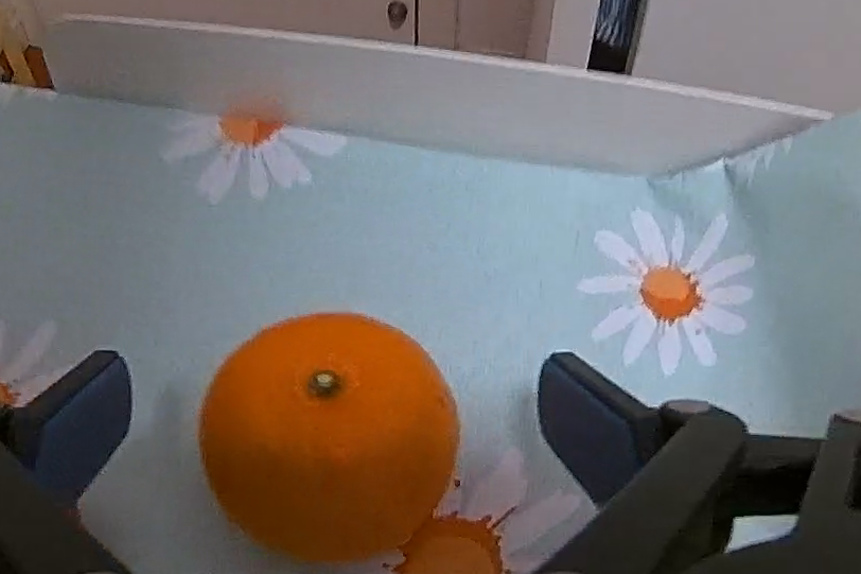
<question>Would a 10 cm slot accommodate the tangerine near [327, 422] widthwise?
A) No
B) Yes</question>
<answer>B) Yes</answer>
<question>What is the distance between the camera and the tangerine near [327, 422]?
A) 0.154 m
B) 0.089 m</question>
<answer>A) 0.154 m</answer>
